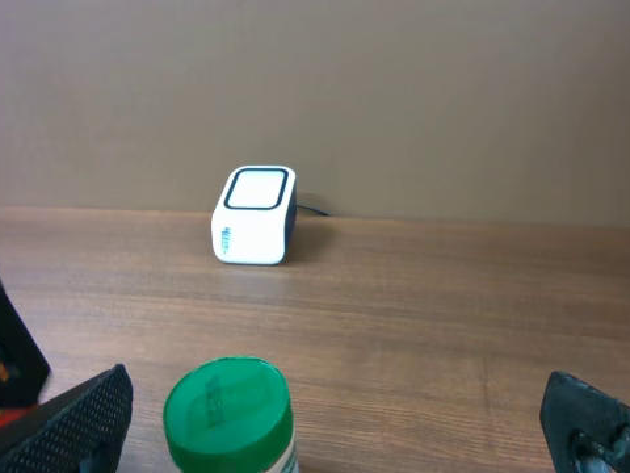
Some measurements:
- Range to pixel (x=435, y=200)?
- 605 millimeters
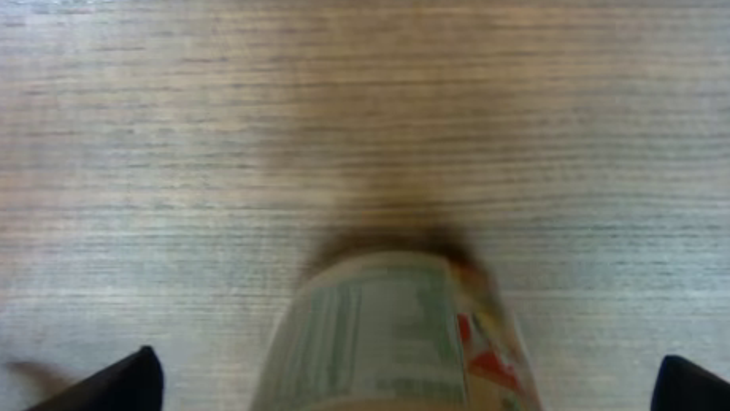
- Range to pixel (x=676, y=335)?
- 143 millimeters
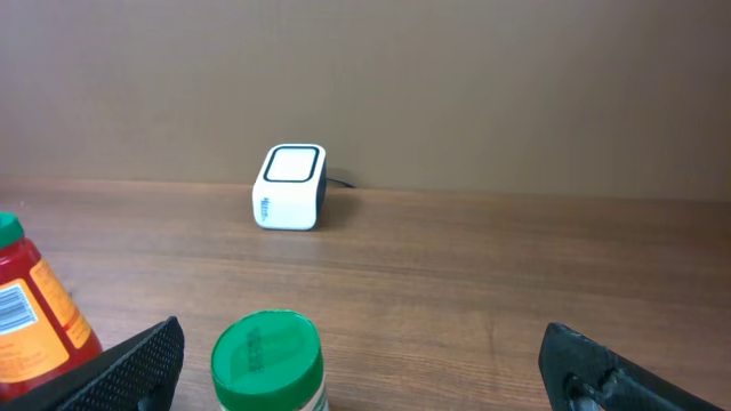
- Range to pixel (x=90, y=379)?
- 64 millimeters
